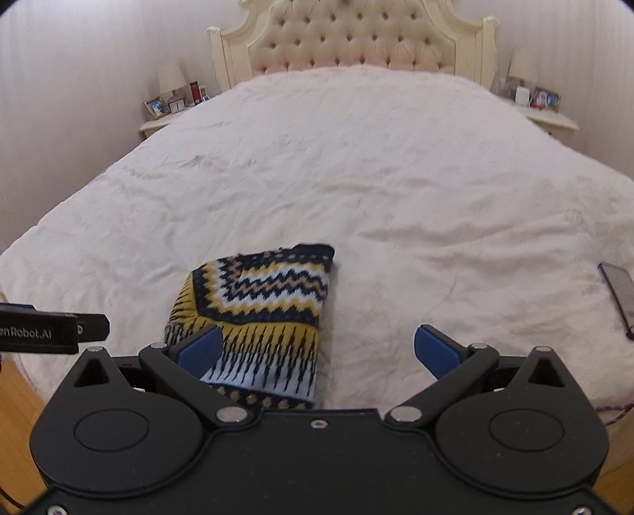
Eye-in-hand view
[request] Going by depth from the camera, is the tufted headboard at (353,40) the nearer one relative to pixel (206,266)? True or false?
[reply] False
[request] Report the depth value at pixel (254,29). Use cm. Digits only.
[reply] 138.7
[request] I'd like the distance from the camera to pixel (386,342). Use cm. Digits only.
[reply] 35.3
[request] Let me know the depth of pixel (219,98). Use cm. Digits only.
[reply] 135.2
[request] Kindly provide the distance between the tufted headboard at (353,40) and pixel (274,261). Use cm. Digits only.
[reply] 160.2
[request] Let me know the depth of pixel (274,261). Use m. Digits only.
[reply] 0.428
